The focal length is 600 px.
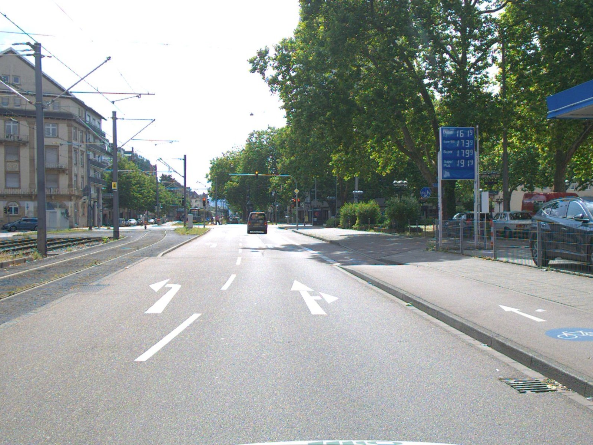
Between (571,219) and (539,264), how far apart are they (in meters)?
1.24

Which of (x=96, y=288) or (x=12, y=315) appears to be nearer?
(x=12, y=315)

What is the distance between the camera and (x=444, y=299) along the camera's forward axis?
33.0ft

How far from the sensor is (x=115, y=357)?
6498 millimetres

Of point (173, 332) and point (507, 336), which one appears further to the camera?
point (173, 332)

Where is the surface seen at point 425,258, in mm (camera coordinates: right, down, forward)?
(3989, 1067, 18395)

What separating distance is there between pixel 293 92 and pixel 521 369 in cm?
3623

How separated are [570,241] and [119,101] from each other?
1710 centimetres

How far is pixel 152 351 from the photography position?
267 inches

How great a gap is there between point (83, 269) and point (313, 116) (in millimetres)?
21545

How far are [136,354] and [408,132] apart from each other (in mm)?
35744

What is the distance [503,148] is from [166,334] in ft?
117

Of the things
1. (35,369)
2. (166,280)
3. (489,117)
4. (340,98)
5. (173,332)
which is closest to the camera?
(35,369)

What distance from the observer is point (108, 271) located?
637 inches

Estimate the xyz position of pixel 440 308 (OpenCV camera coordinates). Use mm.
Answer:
(2248, 1278, 9240)

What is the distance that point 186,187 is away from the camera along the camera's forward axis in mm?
63807

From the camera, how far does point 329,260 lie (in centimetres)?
2022

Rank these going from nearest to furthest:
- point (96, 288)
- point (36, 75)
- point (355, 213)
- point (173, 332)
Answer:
point (173, 332) → point (96, 288) → point (36, 75) → point (355, 213)

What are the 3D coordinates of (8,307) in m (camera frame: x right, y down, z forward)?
(-4.65, 1.31, 9.91)

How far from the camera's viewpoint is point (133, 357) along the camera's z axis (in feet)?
21.3

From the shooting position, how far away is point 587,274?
11.9 m

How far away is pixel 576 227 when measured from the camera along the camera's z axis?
40.6 feet

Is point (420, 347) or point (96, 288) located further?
point (96, 288)
